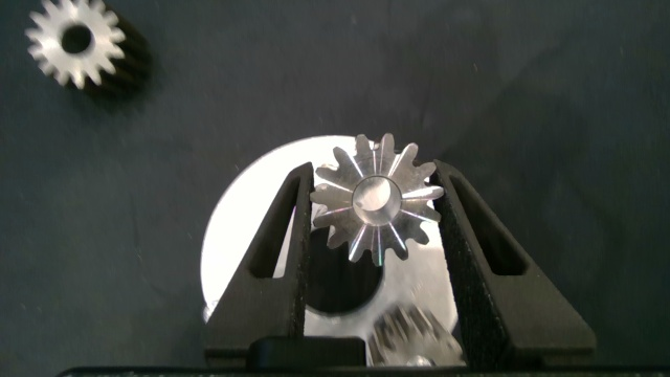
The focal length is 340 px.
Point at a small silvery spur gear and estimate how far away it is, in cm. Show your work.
Position in the image: (375, 194)
Edges: (368, 250), (387, 134)
Apparent size = √((387 − 368)² + (250 − 134)²) = 118 px
Real size ≈ 3.7 cm
Depth = focal length × real size / apparent size = 340 × 3.7 / 118 = 10.7 cm
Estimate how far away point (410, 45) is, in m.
0.183
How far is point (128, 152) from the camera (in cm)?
17.9
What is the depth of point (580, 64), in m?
0.186
